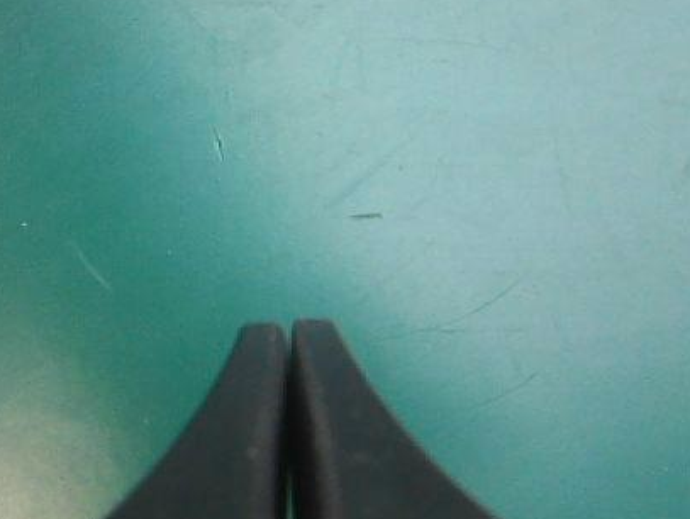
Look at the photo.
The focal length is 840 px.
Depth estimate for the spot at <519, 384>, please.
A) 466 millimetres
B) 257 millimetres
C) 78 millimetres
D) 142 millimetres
B) 257 millimetres
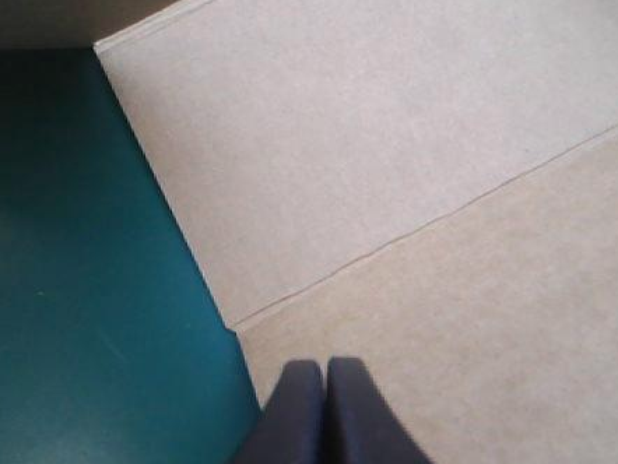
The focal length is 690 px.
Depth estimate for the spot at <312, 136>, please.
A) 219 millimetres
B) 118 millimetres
A) 219 millimetres
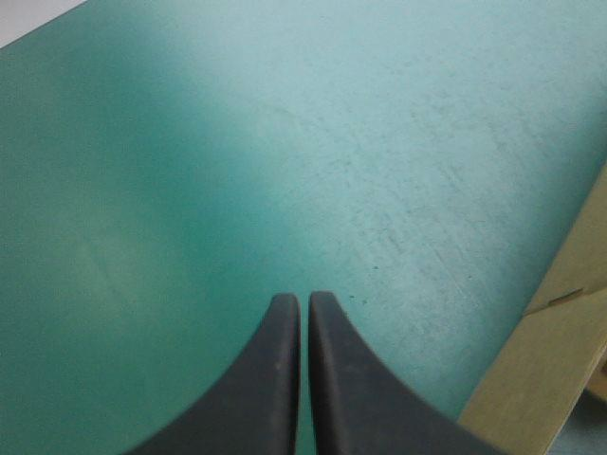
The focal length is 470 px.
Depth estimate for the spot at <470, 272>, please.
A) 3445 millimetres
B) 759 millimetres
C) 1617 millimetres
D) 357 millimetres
D) 357 millimetres
